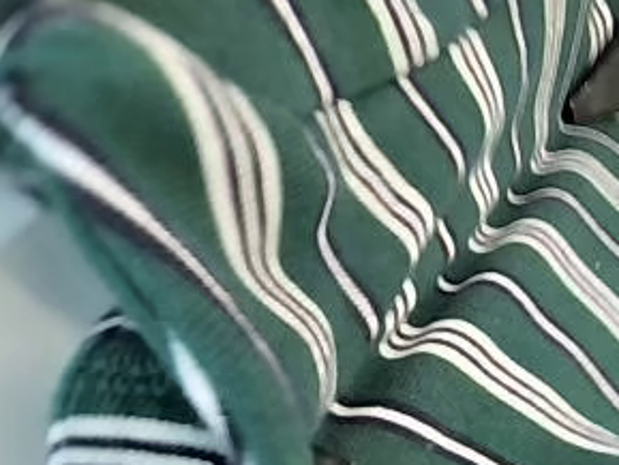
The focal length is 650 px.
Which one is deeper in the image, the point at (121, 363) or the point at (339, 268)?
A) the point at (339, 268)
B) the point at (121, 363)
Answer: A)
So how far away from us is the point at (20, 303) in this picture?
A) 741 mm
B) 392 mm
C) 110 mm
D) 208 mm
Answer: C)
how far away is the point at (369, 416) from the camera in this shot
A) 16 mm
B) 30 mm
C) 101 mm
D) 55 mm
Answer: C)
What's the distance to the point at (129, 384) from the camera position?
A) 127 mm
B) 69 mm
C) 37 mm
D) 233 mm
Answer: B)
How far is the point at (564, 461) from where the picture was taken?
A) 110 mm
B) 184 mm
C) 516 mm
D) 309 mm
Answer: A)
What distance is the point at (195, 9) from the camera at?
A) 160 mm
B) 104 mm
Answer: B)
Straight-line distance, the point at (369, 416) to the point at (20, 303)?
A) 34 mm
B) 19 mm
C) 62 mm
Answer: C)
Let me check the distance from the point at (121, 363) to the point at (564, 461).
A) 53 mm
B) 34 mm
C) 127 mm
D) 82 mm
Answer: D)
